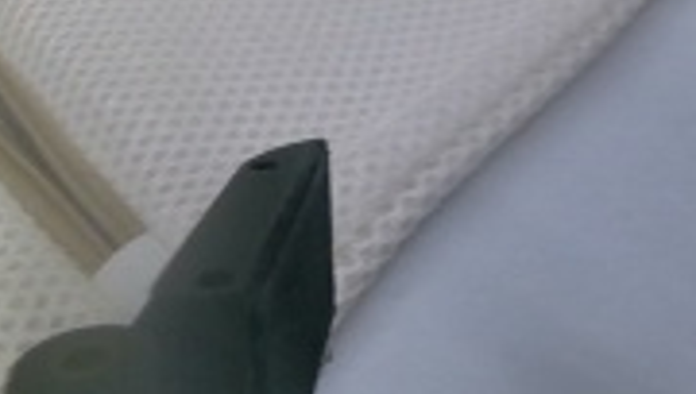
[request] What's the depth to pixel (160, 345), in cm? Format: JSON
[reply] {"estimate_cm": 7.1}
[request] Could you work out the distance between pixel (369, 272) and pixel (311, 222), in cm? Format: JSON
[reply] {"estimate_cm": 6.3}
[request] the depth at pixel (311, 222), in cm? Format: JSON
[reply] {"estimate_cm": 9.2}
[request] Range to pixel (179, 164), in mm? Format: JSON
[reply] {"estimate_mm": 172}
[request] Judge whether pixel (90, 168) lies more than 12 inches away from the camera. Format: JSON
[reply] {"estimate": false}
